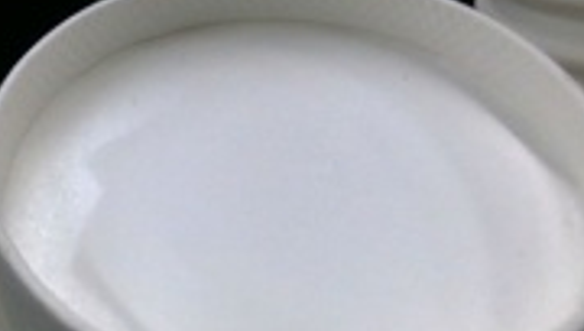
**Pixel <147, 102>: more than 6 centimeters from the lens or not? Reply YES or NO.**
YES

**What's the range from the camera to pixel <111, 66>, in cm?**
8.7

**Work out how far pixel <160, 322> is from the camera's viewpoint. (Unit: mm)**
66

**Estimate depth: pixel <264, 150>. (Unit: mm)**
82

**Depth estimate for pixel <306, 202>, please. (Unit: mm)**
79

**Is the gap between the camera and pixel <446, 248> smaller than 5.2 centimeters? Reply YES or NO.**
NO

